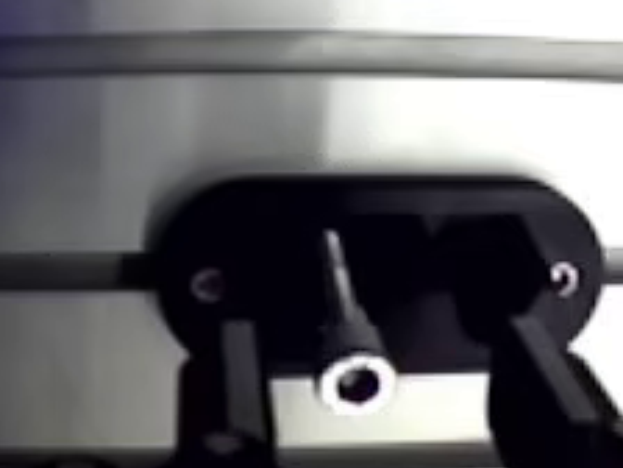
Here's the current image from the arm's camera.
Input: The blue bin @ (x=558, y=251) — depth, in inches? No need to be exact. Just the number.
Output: blue bin not visible
Input: Does the bolt @ (x=351, y=344) lie beyond 10 inches of the camera?
Output: no
